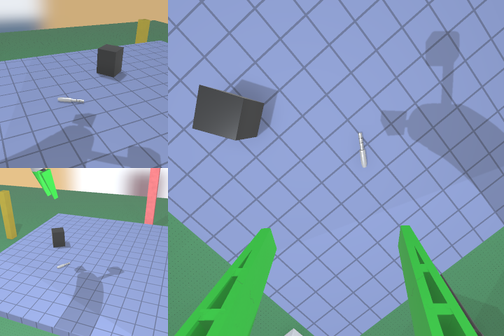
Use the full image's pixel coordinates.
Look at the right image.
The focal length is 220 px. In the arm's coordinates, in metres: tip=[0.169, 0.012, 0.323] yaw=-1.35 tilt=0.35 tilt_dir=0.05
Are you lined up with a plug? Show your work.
Plug: at (362, 151)
Spot straight below the gripper: (339, 154)
Offset right in the picture ≈ 0.039 m
Offset up in the picture ≈ 0.006 m
Picture right, in the arm's axes = (cos(yaw), sin(yaw)) = (cos(-1.35), sin(-1.35)) = (0.219, -0.976)
Picture up, in the arm's axes = (-sin(yaw), cos(yaw)) = (0.976, 0.219)
Move = offset right · picture right + offset up · picture up = 0.039 · (0.219, -0.976) + 0.006 · (0.976, 0.219) = (0.014, -0.037) m
Target = tip + move = (0.169, 0.012) + (0.014, -0.037) = (0.183, -0.025) m
Distance to move = √(0.014² + (-0.037)²) = 0.040 m
Lined up (within 0.02 m)? 0.040 ≥ 0.02, so no
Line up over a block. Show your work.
Block: at (227, 114)
Spot straight below the gripper: (339, 154)
Offset right in the picture ≈ -0.144 m
Offset up in the picture ≈ 0.068 m
Picture right, in the arm's axes = (cos(yaw), sin(yaw)) = (cos(-1.35), sin(-1.35)) = (0.219, -0.976)
Picture up, in the arm's axes = (-sin(yaw), cos(yaw)) = (0.976, 0.219)
Move = offset right · picture right + offset up · picture up = -0.144 · (0.219, -0.976) + 0.068 · (0.976, 0.219) = (0.035, 0.155) m
Target = tip + move = (0.169, 0.012) + (0.035, 0.155) = (0.204, 0.167) m
Distance to move = √(0.035² + 0.155²) = 0.159 m
Lined up before moving (within 0.02 m)? 0.159 ≥ 0.02, so no
